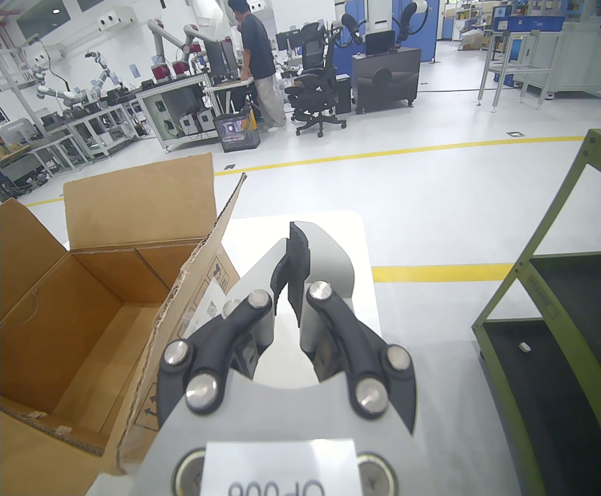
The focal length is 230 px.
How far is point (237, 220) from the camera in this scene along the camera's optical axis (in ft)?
2.068

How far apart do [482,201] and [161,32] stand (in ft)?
14.539

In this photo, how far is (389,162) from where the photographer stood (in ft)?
6.411

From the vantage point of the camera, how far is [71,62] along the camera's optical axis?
430.5 centimetres

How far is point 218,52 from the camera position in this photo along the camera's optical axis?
2.738 metres

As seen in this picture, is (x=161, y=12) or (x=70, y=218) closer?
(x=70, y=218)

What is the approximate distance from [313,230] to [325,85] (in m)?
2.799

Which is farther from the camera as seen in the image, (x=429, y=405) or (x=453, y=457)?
(x=429, y=405)

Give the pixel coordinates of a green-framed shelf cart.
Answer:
(540, 306)

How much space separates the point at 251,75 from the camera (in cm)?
267.3

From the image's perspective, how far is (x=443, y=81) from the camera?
134.49 inches

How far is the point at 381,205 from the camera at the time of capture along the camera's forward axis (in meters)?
1.532

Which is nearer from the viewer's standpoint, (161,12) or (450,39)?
(161,12)

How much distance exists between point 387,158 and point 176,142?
120.34 inches

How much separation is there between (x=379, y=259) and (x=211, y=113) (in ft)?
10.369

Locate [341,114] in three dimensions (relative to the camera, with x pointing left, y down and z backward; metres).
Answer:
(-0.703, -1.821, -3.169)

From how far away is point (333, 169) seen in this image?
206.7 centimetres

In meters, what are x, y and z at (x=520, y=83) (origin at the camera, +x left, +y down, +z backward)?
(-3.263, -2.255, -2.788)
